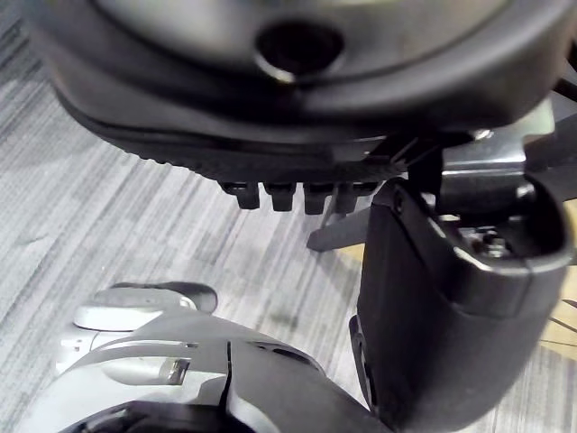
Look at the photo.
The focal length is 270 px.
[request] Tell me if point (340, 271) is nearer to the camera than 33 centimetres. Reply YES or NO.
[reply] NO.
[request] dist point (558, 199) to point (375, 277)? A rough figure will do. Say it as you would aloud.
[reply] Four centimetres.
[request] distance camera point (558, 199)
A rough figure will do. Say it as you would aloud.
[reply] Five centimetres.
[request] What is the depth value of point (35, 206)? A rough figure will do. Say it as you would aloud.
[reply] Fifty centimetres.
